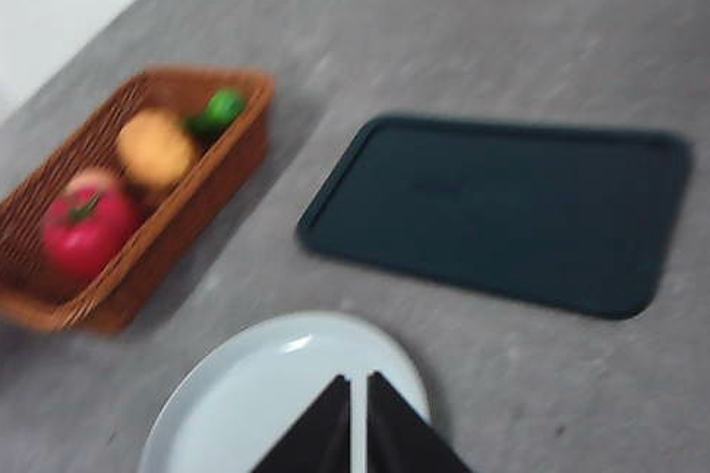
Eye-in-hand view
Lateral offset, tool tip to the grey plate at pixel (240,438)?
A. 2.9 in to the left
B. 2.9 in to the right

A. 2.9 in to the left

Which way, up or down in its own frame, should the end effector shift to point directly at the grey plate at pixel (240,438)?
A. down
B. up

A. down

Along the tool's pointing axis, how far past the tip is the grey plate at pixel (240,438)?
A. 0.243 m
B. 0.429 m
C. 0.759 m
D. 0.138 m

A. 0.243 m

